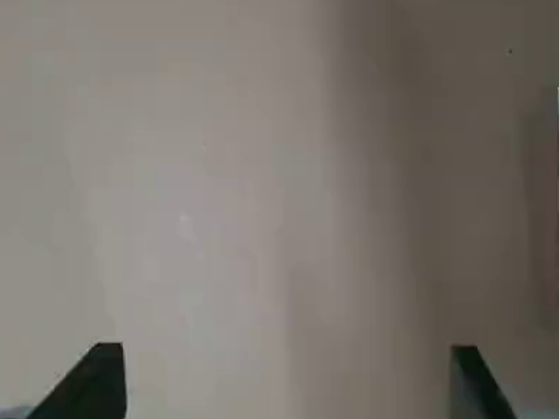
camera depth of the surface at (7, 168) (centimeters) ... 55
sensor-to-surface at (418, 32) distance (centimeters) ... 50
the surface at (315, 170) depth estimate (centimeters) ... 53
